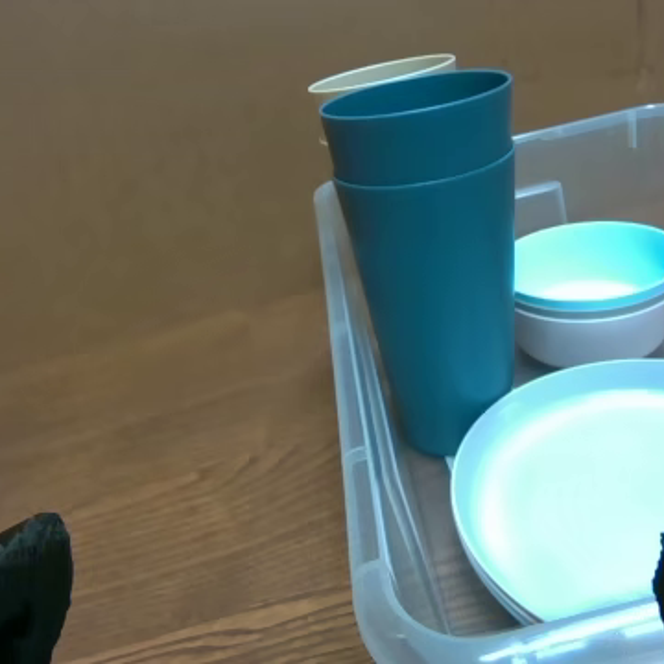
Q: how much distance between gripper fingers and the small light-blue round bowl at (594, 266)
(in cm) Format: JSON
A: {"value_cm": 38.8}
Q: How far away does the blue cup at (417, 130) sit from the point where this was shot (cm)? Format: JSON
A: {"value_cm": 24.3}
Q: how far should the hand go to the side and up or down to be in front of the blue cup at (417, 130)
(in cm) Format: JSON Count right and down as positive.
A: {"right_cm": 2.0, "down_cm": -4.0}
